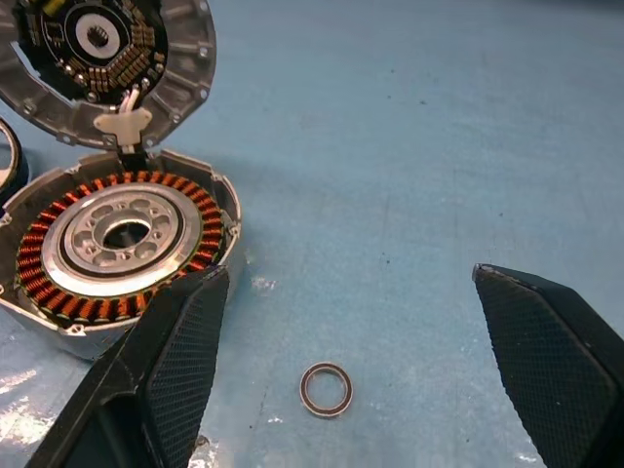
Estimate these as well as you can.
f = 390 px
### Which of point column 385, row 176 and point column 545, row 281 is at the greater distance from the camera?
point column 385, row 176

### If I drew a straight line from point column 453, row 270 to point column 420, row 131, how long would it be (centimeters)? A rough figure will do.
about 12 centimeters

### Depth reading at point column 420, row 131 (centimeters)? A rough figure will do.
about 28 centimeters

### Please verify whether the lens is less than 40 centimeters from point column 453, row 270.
yes

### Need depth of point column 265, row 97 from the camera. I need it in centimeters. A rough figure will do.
about 29 centimeters

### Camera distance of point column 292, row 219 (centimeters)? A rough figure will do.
about 21 centimeters

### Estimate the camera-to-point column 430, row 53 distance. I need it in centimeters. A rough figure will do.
about 37 centimeters

